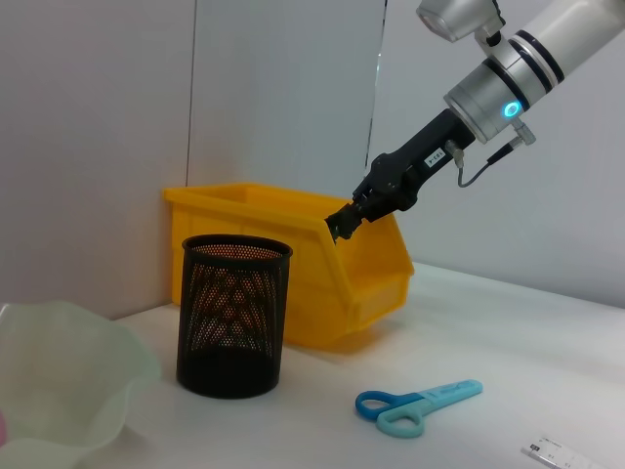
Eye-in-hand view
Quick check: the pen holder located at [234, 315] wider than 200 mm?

no

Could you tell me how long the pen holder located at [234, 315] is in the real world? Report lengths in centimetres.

13.0 cm

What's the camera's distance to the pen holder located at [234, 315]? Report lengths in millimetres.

421 mm

